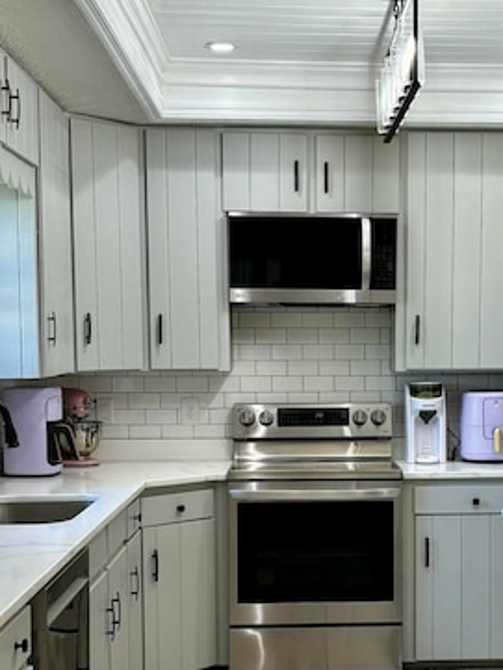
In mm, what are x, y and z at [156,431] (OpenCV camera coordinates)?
(-448, 475, 4735)

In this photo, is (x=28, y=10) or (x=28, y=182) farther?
(x=28, y=182)

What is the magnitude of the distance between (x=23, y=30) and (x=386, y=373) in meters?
2.32

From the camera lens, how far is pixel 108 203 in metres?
4.35

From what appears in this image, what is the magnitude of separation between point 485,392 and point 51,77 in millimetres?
2304

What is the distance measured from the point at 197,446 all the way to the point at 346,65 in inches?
73.6

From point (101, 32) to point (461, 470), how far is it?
7.50ft

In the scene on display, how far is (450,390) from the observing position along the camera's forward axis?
15.4 feet

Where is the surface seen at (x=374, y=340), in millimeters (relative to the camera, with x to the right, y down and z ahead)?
(603, 32, 4715)

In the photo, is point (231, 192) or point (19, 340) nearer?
point (19, 340)

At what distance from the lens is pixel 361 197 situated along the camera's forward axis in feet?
14.5

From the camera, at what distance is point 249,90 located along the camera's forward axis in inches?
170

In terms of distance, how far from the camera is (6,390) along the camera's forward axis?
13.0 feet

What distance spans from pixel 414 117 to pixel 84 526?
2384 millimetres

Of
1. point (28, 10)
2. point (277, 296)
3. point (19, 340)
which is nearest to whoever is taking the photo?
point (28, 10)

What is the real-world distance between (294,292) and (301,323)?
40 centimetres

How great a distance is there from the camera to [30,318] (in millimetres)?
3705

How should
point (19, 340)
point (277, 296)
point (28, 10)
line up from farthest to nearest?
1. point (277, 296)
2. point (19, 340)
3. point (28, 10)

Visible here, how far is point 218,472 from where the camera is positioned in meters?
4.24

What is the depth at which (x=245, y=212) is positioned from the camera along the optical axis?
4.41 m

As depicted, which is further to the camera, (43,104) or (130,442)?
(130,442)

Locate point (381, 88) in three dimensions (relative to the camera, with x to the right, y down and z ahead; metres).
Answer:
(0.47, -0.87, 3.54)

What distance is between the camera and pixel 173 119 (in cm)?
431
